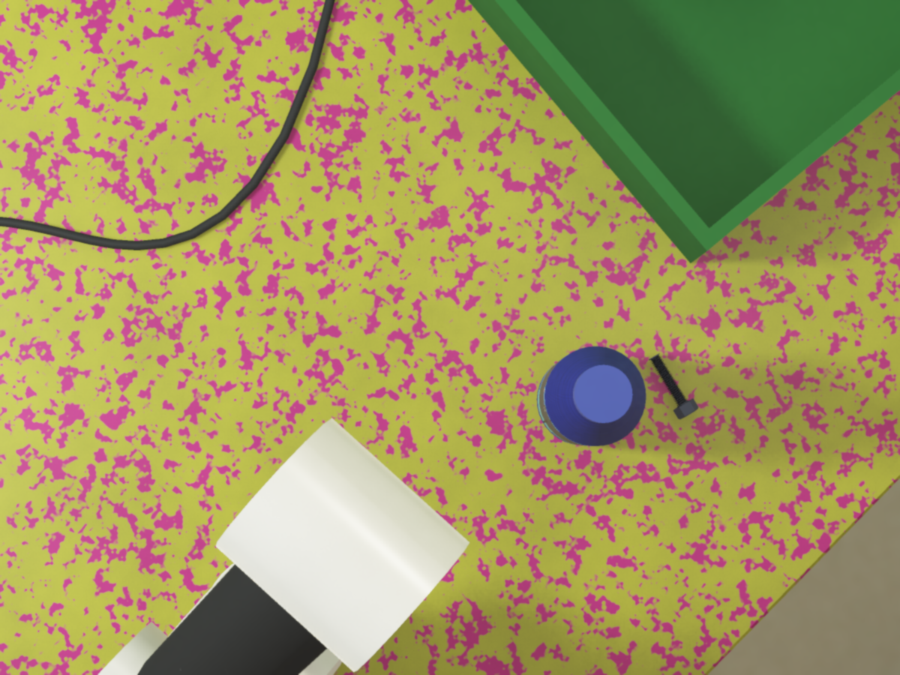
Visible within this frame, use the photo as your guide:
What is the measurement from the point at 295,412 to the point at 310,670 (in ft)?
0.74

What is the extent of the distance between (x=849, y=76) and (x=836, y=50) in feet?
0.06

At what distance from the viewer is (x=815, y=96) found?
3.648ft

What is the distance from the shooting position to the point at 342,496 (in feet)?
2.24

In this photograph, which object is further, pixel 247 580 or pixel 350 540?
pixel 247 580

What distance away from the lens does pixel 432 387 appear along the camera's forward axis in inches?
43.56

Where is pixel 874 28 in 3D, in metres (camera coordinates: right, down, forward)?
(0.260, -0.190, 1.114)

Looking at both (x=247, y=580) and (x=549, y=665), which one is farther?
(x=549, y=665)

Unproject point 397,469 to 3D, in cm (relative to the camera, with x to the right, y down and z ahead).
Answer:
(-3.2, 8.0, 110.4)

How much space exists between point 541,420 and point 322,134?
0.22 meters

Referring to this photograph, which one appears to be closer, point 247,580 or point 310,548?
point 310,548

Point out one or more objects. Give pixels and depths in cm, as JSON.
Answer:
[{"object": "bolt", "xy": [673, 388], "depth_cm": 109.6}]

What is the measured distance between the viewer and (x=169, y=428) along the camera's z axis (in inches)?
43.53

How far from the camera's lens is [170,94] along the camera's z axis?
43.97 inches

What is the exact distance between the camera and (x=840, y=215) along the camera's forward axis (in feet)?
3.64

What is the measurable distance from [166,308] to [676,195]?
318 millimetres

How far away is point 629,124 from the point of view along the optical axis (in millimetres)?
1111

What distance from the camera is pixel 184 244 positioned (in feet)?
3.65
